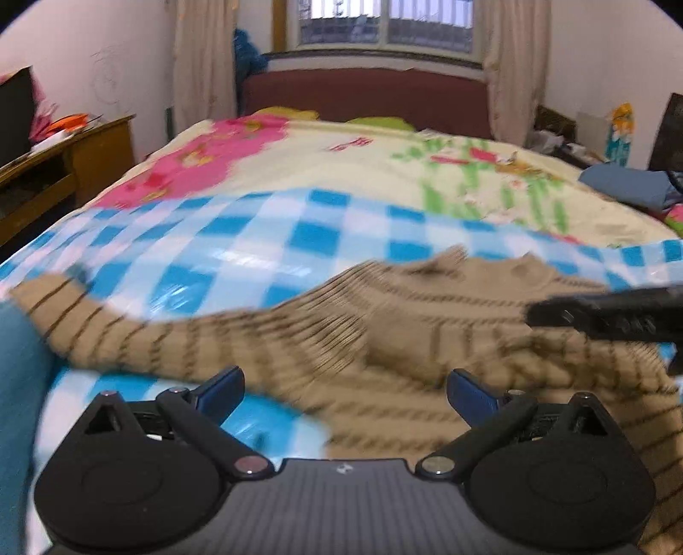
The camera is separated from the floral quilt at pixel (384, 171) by 55.4 centimeters.
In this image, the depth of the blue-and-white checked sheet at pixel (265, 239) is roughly 34.8 centimeters.
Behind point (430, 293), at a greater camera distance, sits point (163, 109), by 138.6 centimeters.
